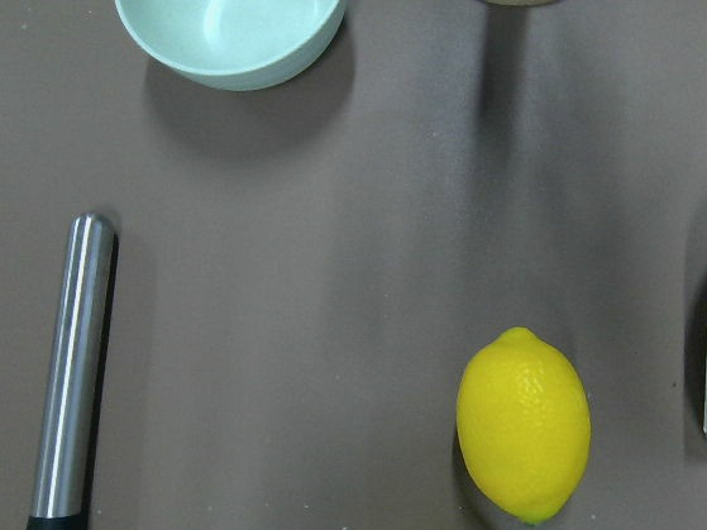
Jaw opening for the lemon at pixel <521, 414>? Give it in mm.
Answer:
Close to 73 mm.
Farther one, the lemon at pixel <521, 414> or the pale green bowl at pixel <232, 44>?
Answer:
The pale green bowl lies farther out.
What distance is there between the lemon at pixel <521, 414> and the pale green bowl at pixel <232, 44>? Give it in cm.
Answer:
Somewhere around 28.7 cm.
